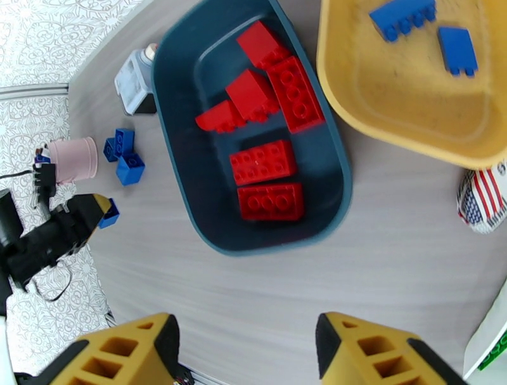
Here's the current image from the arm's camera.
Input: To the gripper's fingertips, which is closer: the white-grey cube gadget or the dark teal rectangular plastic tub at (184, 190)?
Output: the dark teal rectangular plastic tub
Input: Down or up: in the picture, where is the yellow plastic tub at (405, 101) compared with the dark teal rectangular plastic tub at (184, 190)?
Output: up
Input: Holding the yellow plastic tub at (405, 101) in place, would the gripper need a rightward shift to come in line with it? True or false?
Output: true
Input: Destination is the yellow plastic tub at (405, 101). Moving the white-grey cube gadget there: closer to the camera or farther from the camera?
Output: closer
